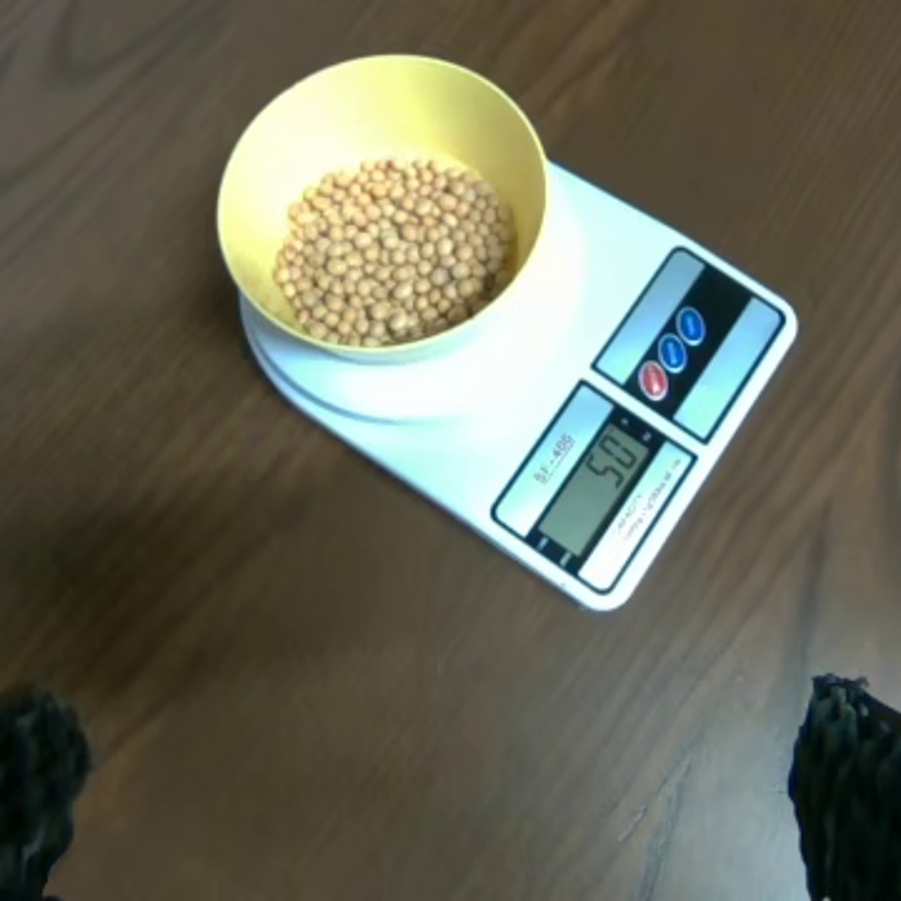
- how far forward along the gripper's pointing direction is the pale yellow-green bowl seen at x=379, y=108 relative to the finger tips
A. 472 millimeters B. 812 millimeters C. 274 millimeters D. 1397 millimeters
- C.
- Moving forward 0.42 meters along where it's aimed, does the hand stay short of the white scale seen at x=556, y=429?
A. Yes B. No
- B.
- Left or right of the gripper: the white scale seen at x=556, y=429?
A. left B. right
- B.
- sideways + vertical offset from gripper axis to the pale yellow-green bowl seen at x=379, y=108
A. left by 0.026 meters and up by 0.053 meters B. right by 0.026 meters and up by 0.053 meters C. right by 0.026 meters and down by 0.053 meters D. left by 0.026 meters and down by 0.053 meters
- A.
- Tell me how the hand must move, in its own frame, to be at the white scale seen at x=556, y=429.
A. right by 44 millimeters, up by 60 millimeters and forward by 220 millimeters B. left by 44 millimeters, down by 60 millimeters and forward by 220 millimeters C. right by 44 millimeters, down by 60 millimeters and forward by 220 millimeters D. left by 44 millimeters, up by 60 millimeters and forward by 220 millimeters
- C.
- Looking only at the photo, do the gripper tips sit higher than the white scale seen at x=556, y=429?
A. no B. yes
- A.
